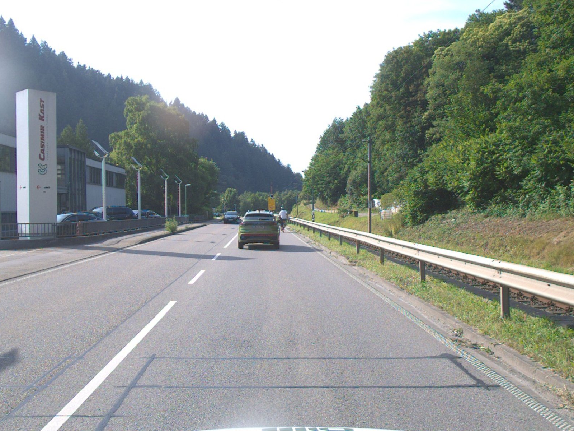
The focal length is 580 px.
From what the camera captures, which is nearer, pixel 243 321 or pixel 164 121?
pixel 243 321

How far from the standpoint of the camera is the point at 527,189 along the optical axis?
98.8 feet

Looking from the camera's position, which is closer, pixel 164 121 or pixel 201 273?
pixel 201 273

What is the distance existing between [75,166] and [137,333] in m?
41.9

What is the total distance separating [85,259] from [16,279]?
485 centimetres

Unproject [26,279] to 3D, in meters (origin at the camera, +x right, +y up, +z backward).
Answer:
(-5.72, -1.34, -12.62)

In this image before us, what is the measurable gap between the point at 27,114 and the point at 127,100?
5286 centimetres

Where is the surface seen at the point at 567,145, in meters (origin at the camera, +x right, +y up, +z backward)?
(12.40, 2.95, -25.88)

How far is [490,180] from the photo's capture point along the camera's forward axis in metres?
33.9

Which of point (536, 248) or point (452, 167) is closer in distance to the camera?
point (536, 248)

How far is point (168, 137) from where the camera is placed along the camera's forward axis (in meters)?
76.4

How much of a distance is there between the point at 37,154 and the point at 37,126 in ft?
3.61

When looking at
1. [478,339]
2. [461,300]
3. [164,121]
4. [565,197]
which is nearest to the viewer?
[478,339]

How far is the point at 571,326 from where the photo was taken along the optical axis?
720 cm

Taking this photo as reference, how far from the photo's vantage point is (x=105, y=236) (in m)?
27.7

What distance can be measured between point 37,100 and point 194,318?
18.8 metres

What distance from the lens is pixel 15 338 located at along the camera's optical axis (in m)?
6.81

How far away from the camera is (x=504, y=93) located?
32107 millimetres

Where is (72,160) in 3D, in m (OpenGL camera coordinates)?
(-16.88, 4.16, -45.21)

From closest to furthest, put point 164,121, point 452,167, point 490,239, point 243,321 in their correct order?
1. point 243,321
2. point 490,239
3. point 452,167
4. point 164,121

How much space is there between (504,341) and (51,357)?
16.1 ft

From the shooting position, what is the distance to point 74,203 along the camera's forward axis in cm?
4597

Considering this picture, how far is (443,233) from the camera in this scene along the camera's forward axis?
122 feet
